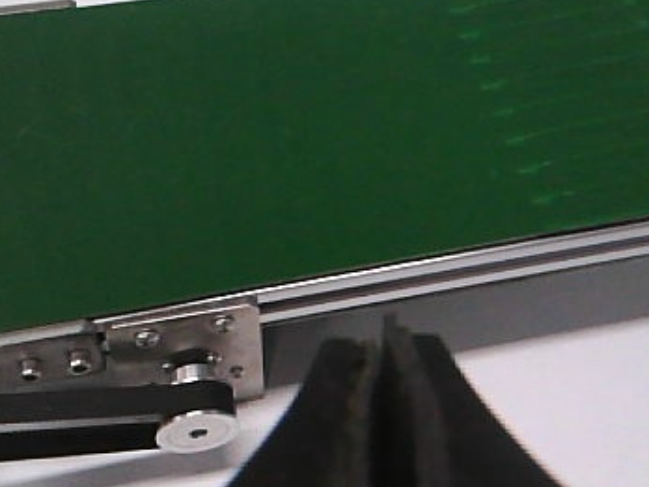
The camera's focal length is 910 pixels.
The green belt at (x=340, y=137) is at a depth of 341 millimetres.
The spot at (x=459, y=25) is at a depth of 374 millimetres.
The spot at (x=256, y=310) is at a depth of 306 millimetres.
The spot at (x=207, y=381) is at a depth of 313 millimetres.
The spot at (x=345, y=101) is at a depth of 350 millimetres.
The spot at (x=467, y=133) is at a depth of 340 millimetres.
